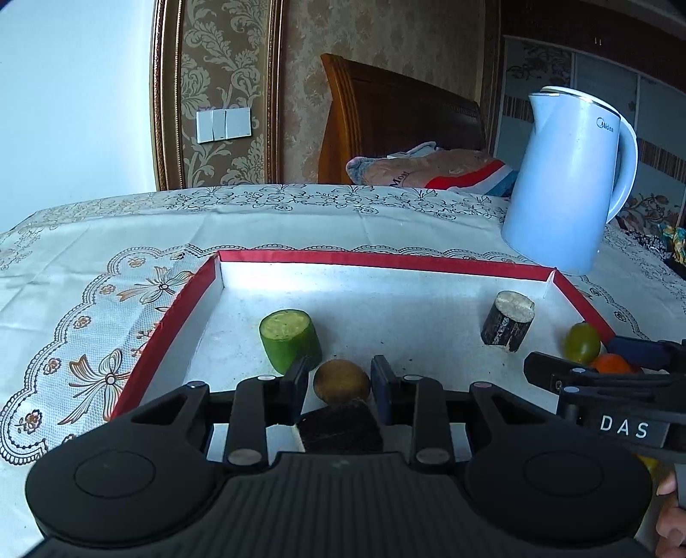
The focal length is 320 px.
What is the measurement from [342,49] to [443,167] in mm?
644

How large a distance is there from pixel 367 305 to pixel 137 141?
0.756 m

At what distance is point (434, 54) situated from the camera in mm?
1515

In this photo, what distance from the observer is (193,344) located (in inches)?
7.79

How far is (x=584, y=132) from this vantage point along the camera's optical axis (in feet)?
0.875

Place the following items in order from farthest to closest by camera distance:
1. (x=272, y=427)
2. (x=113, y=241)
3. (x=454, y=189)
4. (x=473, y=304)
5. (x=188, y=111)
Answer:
(x=454, y=189), (x=188, y=111), (x=113, y=241), (x=473, y=304), (x=272, y=427)

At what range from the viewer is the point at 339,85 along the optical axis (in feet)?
3.256

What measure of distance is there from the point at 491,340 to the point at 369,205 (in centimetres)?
30.6

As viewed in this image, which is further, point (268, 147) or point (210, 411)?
point (268, 147)

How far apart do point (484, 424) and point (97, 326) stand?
27.2 cm

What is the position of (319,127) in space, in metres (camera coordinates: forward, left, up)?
(1.122, 0.079, 0.603)

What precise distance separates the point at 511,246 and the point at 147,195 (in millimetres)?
605

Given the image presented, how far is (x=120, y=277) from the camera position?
0.271m

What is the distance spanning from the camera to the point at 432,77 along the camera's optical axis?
5.232ft

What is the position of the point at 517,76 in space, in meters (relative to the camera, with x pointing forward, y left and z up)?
(2.568, -1.954, 2.293)

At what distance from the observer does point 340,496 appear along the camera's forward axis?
0.161 ft

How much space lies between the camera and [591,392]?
0.101 m

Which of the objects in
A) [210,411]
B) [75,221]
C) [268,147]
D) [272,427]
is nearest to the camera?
[210,411]

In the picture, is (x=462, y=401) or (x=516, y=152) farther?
(x=516, y=152)

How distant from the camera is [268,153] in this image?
3.106 feet

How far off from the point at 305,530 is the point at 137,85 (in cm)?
88.6

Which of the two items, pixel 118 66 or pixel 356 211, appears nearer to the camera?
pixel 356 211

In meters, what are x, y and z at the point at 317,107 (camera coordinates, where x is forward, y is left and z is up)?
(1.074, 0.084, 0.665)
